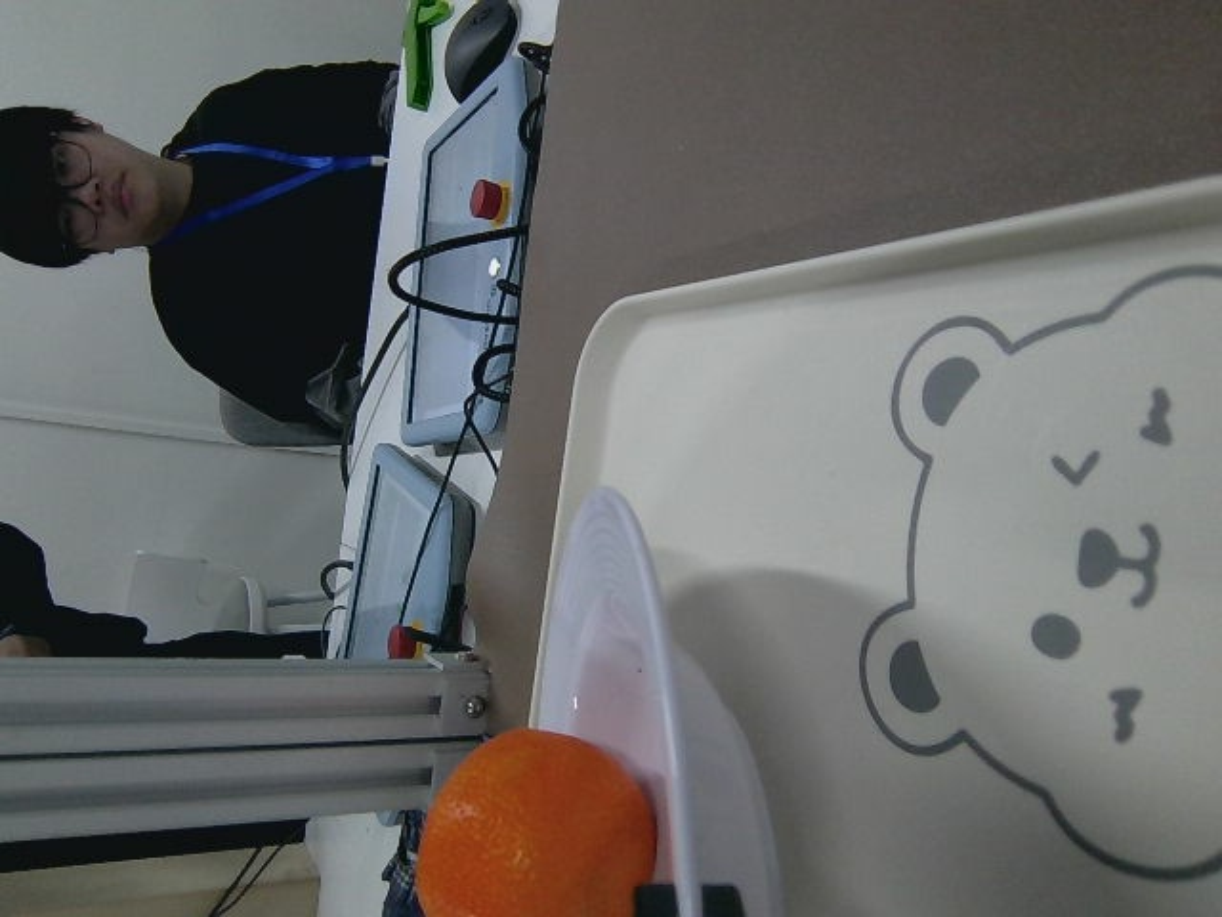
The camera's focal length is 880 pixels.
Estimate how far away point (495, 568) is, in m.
0.42
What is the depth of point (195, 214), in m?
1.23
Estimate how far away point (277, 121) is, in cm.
125.4
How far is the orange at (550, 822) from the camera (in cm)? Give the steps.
True size ≈ 5.0 cm
Opposite edges: (426, 822), (653, 822)
Size in the image = 653 - 426 = 227 px
Depth = focal length × true size / size in the image = 880 × 5.0 / 227 = 19.4 cm
